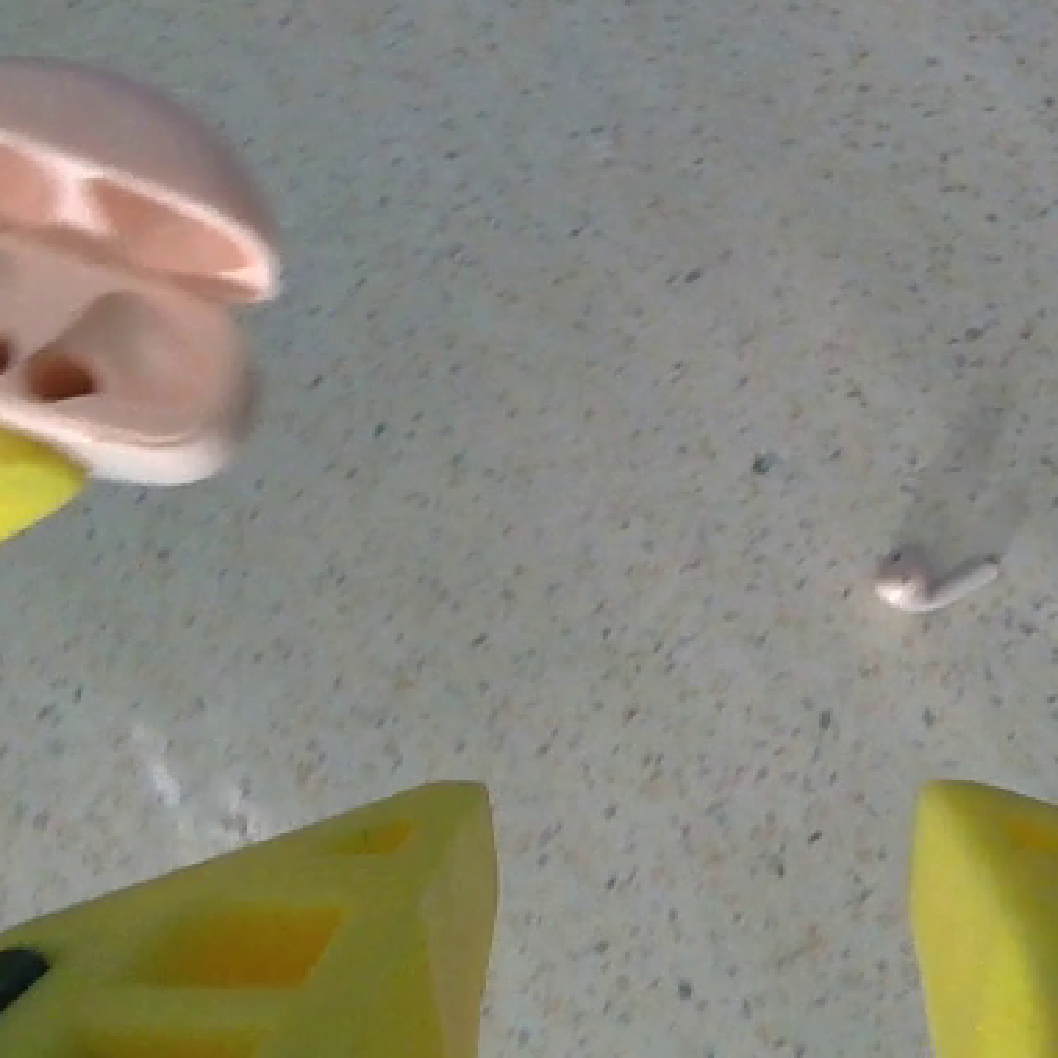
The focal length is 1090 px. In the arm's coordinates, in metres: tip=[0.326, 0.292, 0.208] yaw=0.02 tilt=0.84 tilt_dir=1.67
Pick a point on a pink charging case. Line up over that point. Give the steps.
Pink charging case: at (54, 292)
Going straight down, the gripper lands at: (773, 853)
Error right in the image ≈ -0.075 m
Error up in the image ≈ 0.060 m
Image right, in the arm's axes = (cos(yaw), sin(yaw)) = (cos(0.02), sin(0.02)) = (1.000, 0.020)
Image up, in the arm's axes = (-sin(yaw), cos(yaw)) = (-0.020, 1.000)
Move = error right × image right + error up × image up = -0.075 × (1.000, 0.020) + 0.060 × (-0.020, 1.000) = (-0.076, 0.058) m
New position = tip + move = (0.326, 0.292) + (-0.076, 0.058) = (0.250, 0.350) m
Length of the move = √((-0.076)² + 0.058²) = 0.096 m
Lined up already (within 0.02 m)? 0.096 ≥ 0.02, so no
